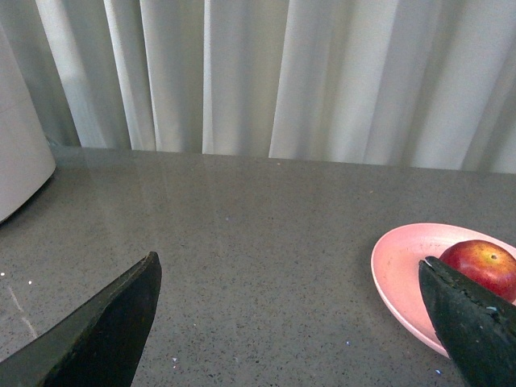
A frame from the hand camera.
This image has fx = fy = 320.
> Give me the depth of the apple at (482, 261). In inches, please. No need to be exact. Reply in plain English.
The apple at (482, 261) sits about 14 inches away.
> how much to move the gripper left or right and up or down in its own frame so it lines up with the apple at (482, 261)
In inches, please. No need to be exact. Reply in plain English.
Shift 9 inches right and 6 inches down.
